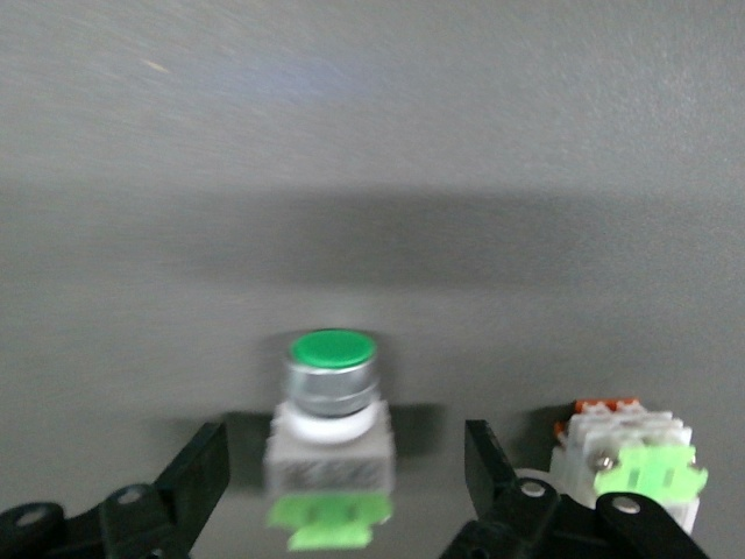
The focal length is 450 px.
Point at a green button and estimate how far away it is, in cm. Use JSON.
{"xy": [321, 348], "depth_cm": 14.0}
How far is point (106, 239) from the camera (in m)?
0.137
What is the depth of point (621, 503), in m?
0.099
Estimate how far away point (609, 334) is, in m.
0.159
